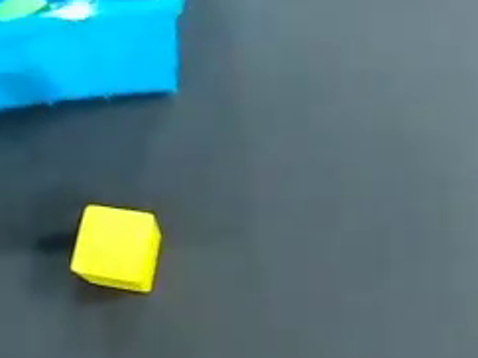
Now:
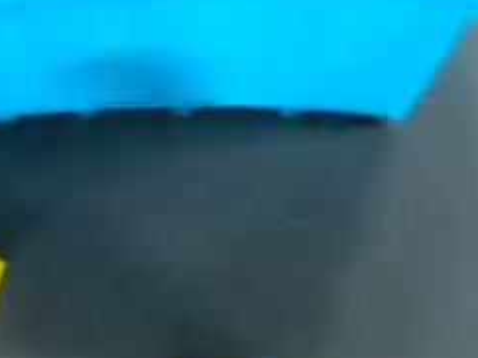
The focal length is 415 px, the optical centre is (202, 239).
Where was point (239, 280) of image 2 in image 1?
[78, 193]
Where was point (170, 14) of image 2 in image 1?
[26, 52]
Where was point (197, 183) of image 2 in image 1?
[57, 145]
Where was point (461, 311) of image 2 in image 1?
[222, 200]
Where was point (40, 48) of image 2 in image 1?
out of view
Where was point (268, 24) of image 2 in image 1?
[71, 50]
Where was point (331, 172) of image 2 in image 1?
[132, 128]
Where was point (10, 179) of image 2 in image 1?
out of view
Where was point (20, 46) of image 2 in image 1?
out of view
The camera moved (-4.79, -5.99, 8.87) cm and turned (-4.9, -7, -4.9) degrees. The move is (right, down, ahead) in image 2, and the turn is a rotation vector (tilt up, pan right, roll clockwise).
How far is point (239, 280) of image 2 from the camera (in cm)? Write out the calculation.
In image 1: (78, 193)
Lens distortion: small
Corrected for the turn = (78, 193) rotated by (4.9, 7, 4.9) degrees = (136, 150)
Shift in y = 150 - 280 = -130 px
Pixels from centre = 150 - 239 = -89 px
Depth = (focal length × move down - pixels from centre × move ahead) / shift = (415 × (-5.99) - (-89) × 8.87) / (-130) = (-2485.85 - (-789.43)) / (-130) = -1696.42 / (-130) = 13.0 cm
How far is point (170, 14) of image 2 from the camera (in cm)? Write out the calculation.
In image 1: (26, 52)
Lens distortion: too large to triangulate
Depth ≈ 8.5 cm
